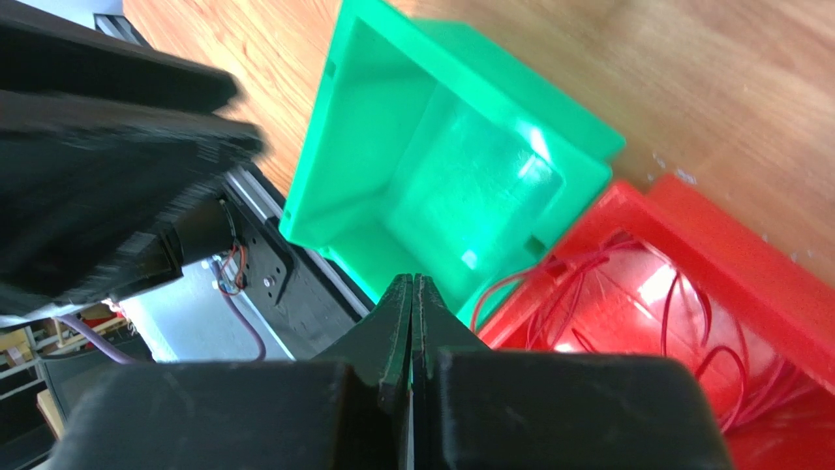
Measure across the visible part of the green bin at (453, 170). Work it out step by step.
True span ≈ 16.0 cm
Opposite edges: (348, 273), (504, 51)
Span in the image = √((504 − 348)² + (273 − 51)²) = 271 px
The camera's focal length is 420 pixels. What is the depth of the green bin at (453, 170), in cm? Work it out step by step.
Distance from the camera = focal length × true span ÷ span in the image = 420 × 16.0 ÷ 271 = 24.8 cm
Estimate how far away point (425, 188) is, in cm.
26.8
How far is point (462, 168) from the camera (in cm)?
24.6
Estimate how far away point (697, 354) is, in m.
0.20
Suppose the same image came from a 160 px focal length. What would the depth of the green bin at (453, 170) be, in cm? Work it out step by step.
Distance from the camera = focal length × true span ÷ span in the image = 160 × 16.0 ÷ 271 = 9.4 cm
